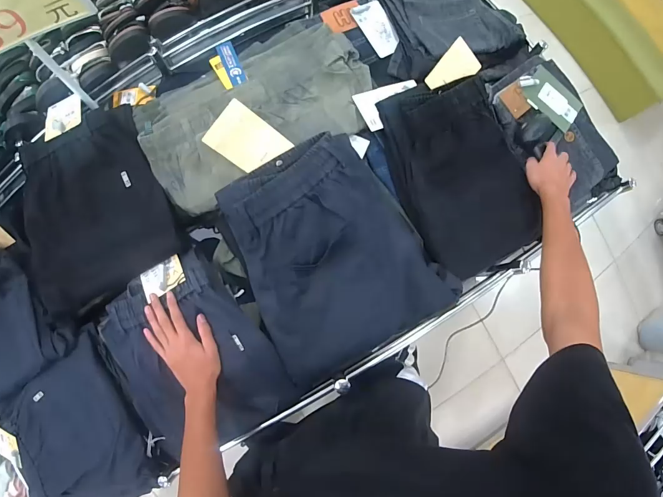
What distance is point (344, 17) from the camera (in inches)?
26.93

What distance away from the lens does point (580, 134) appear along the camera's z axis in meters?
0.65

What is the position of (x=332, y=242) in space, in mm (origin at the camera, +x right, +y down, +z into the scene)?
(1, -9, 598)

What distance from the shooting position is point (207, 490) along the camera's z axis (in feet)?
1.25

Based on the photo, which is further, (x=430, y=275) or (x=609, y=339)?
(x=609, y=339)

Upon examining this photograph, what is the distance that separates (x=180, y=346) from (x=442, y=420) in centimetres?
122.1

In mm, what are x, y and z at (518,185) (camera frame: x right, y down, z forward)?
(347, -125, 646)

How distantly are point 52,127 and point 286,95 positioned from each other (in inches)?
17.10

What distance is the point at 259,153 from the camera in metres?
0.57

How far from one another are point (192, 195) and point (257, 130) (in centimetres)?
16.1

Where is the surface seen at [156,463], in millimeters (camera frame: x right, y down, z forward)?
(-312, 368, 539)

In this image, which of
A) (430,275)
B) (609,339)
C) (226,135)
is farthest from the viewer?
(609,339)

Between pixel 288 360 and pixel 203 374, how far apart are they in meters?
0.14

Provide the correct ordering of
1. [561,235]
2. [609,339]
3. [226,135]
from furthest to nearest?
1. [609,339]
2. [226,135]
3. [561,235]

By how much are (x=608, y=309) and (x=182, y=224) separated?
69.41 inches

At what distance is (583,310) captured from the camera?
359 mm

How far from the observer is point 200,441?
1.487ft

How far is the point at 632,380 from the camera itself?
1.28 meters

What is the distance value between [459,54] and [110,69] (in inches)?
26.84

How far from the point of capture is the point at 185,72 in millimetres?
740

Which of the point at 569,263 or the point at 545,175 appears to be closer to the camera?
the point at 569,263

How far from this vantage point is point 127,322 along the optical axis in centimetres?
55.8
